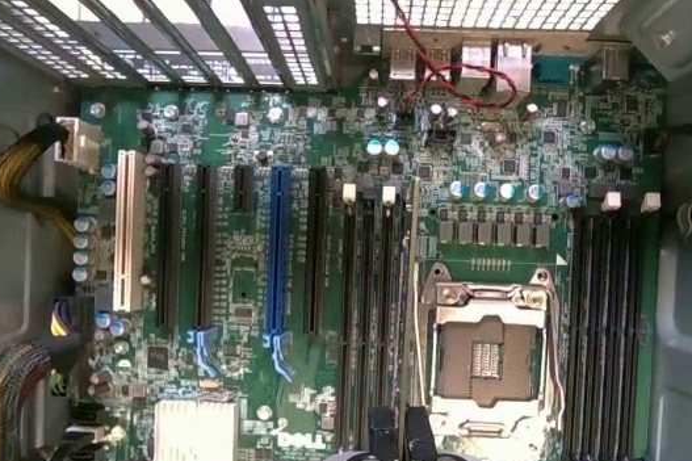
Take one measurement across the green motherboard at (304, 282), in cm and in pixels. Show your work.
Actual size ≈ 30.8 cm
Edge pixels: (95, 297), (656, 259)
Size in the image = √((656 - 95)² + (297 - 259)²) = 562 px
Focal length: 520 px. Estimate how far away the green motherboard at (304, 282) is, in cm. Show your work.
Distance = focal length × actual size / size in the image = 520 × 30.8 / 562 = 28.5 cm
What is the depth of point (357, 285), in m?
0.281
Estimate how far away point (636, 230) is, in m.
0.275
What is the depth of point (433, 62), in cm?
26.6
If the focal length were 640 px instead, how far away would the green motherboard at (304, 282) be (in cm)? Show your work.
Distance = focal length × actual size / size in the image = 640 × 30.8 / 562 = 35.1 cm
